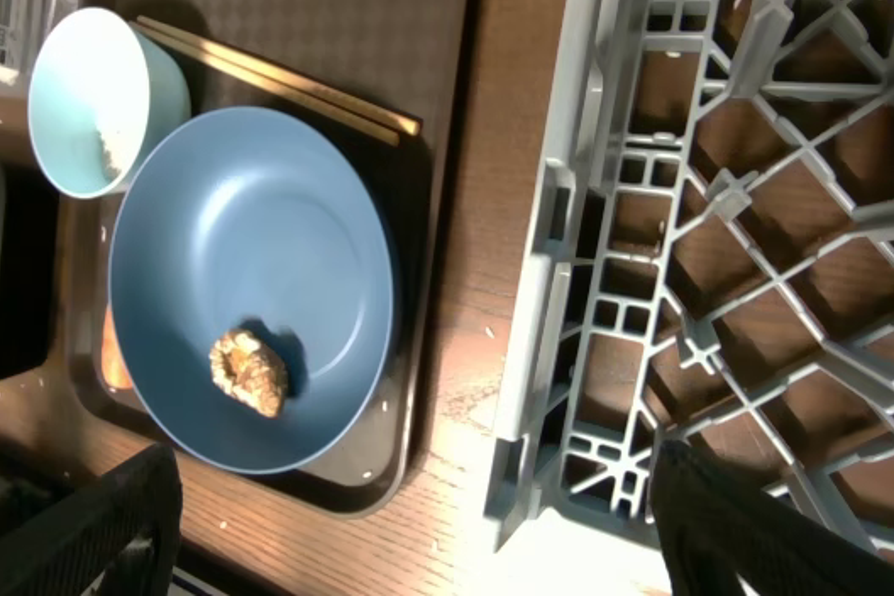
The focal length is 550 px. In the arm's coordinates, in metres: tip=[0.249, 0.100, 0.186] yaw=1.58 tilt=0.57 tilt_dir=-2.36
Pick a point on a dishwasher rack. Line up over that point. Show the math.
Dishwasher rack: at (598, 293)
Spot straight below the gripper: (581, 352)
Offset right in the image ~ 0.007 m
Offset up in the image ~ 0.028 m
Image right, in the arm's axes = (cos(yaw), sin(yaw)) = (cos(1.58), sin(1.58)) = (-0.009, 1.000)
Image up, in the arm's axes = (-sin(yaw), cos(yaw)) = (-1.000, -0.009)
Move = offset right * image right + offset up * image up = 0.007 * (-0.009, 1.000) + 0.028 * (-1.000, -0.009) = (-0.028, 0.007) m
Target = tip + move = (0.249, 0.100) + (-0.028, 0.007) = (0.221, 0.107) m
Distance to move = sqrt((-0.028)**2 + 0.007**2) = 0.029 m
Lined up already (within 0.02 m)? 0.029 >= 0.02, so no
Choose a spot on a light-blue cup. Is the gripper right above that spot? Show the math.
Light-blue cup: at (109, 93)
Spot straight below the gripper: (581, 352)
Offset right in the image ~ -0.334 m
Offset up in the image ~ 0.165 m
Image right, in the arm's axes = (cos(yaw), sin(yaw)) = (cos(1.58), sin(1.58)) = (-0.009, 1.000)
Image up, in the arm's axes = (-sin(yaw), cos(yaw)) = (-1.000, -0.009)
Move = offset right * image right + offset up * image up = -0.334 * (-0.009, 1.000) + 0.165 * (-1.000, -0.009) = (-0.162, -0.335) m
Target = tip + move = (0.249, 0.100) + (-0.162, -0.335) = (0.087, -0.235) m
Distance to move = sqrt((-0.162)**2 + (-0.335)**2) = 0.372 m
Lined up (within 0.02 m)? 0.372 >= 0.02, so no
